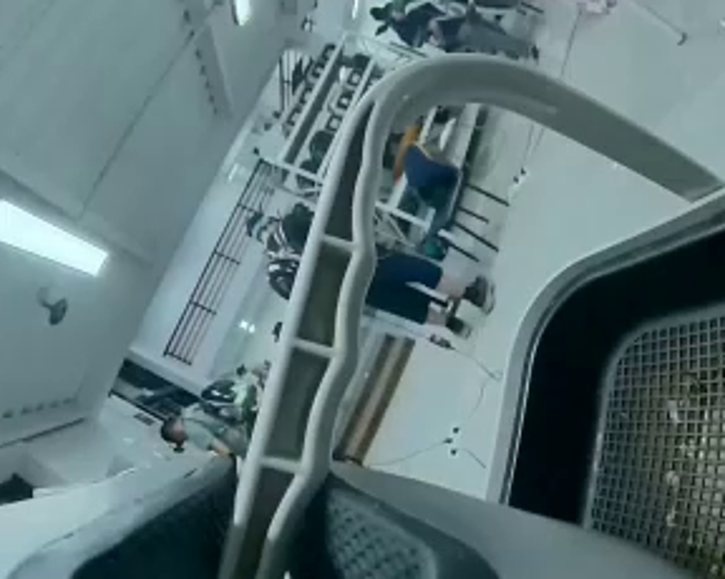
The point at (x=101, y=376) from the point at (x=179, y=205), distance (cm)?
202.8
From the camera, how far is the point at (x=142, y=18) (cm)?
200.3
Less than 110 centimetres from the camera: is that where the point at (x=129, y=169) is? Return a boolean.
false
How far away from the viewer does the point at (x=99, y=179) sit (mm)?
2339
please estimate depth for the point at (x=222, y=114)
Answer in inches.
145.8
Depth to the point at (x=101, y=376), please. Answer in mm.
3253
